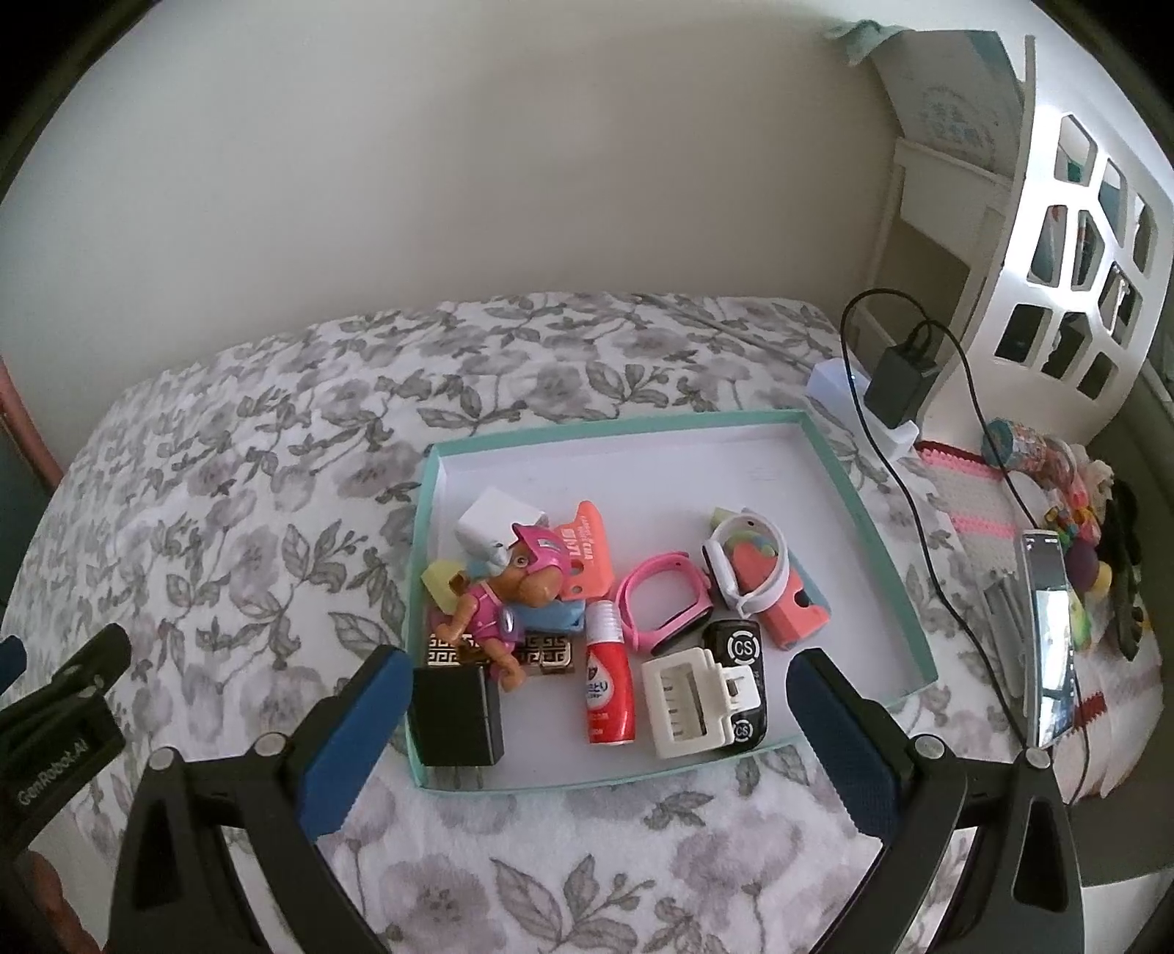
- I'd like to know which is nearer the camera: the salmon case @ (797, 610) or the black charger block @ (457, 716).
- The black charger block
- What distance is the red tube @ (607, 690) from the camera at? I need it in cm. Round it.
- 21 cm
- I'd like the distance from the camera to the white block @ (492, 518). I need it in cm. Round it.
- 27 cm
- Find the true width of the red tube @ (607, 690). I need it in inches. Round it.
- 1 in
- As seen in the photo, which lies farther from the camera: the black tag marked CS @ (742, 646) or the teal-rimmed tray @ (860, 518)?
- The teal-rimmed tray
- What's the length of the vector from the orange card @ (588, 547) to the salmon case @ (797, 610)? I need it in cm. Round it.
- 13 cm
